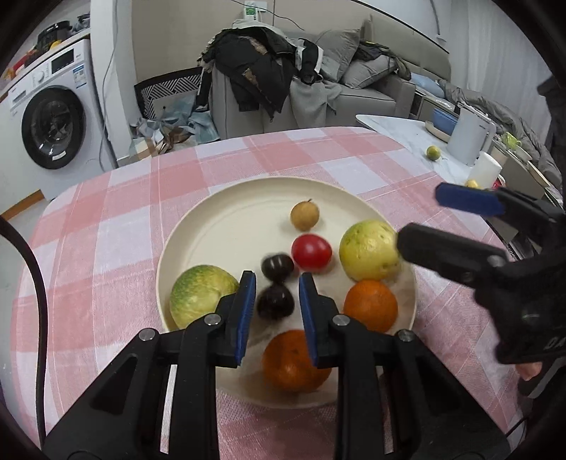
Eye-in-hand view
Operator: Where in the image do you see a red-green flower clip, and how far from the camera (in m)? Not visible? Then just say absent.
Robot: absent
